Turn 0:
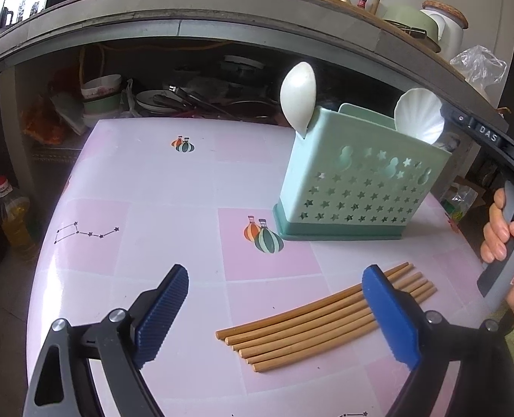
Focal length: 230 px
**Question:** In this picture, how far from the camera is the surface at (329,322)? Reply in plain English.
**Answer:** Its depth is about 7.0 inches.

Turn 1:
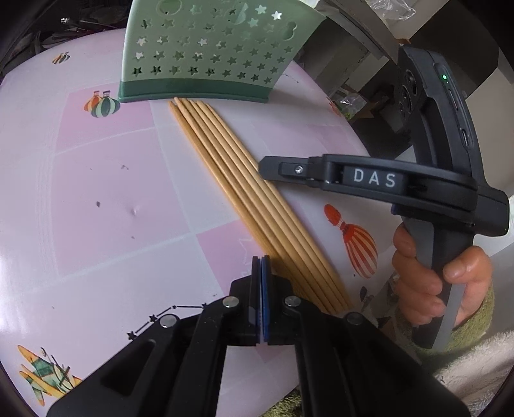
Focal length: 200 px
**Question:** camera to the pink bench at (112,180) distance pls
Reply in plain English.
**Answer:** 4.2 inches, roughly.

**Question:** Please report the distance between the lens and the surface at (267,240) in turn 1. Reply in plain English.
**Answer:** It's 5.4 inches away.

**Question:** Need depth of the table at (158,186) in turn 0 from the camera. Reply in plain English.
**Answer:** Close to 10.7 inches.

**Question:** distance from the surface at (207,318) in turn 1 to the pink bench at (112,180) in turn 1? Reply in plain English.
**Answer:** About 4.3 inches apart.

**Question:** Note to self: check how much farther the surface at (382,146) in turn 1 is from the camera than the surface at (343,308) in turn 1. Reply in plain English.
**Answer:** I'd say 81.7 inches.

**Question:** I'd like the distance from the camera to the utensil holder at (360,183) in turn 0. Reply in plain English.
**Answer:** Depth: 8.4 inches.

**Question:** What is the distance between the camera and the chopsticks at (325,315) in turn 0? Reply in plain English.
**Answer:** Roughly 7.1 inches.

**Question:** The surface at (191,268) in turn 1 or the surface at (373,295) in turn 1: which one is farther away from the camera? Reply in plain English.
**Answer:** The surface at (373,295) in turn 1 lies farther out.

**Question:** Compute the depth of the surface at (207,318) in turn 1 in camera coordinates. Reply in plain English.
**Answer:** Looks like 2.7 inches.

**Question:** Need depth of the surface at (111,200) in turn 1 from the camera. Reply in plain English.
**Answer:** About 4.0 inches.

